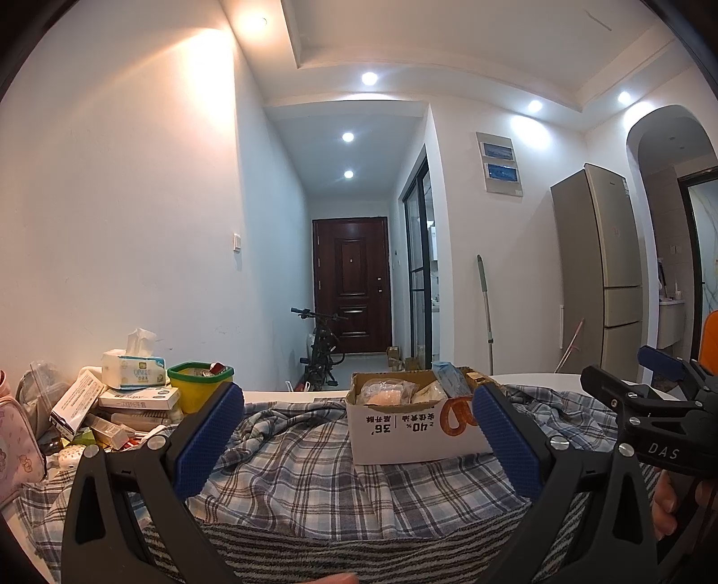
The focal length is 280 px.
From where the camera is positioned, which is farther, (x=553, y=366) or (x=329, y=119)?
(x=329, y=119)

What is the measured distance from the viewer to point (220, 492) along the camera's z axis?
240mm

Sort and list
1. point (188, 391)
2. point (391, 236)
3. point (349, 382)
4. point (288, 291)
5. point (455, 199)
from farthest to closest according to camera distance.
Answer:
point (391, 236) → point (349, 382) → point (288, 291) → point (455, 199) → point (188, 391)

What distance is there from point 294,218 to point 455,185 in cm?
192.0

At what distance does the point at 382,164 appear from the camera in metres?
2.929

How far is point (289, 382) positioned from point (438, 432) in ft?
7.411

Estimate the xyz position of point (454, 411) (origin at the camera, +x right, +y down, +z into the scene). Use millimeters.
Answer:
(121, 136, 316)

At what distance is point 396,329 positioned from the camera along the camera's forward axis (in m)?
4.101

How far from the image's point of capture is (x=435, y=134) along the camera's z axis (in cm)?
165.2

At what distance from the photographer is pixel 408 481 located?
0.279 meters

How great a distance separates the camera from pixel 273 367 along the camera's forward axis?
6.543 ft

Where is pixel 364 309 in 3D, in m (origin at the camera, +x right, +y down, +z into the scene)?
(0.085, 0.101, 4.399)

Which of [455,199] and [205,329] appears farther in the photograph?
[455,199]

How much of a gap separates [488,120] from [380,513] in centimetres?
238.4

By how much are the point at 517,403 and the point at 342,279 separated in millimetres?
4023

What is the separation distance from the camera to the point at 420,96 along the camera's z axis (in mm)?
1630

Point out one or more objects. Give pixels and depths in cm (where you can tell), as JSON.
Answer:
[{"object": "tissue pack", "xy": [132, 365], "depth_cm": 38.7}, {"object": "striped towel", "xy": [337, 549]}, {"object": "yellow tub", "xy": [199, 388], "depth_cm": 44.1}, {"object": "open cardboard box", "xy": [404, 431], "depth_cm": 31.9}, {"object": "crumpled plaid cloth", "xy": [296, 471], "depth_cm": 30.7}, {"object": "pink pouch", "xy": [17, 449]}]

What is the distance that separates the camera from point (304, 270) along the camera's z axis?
3.605m
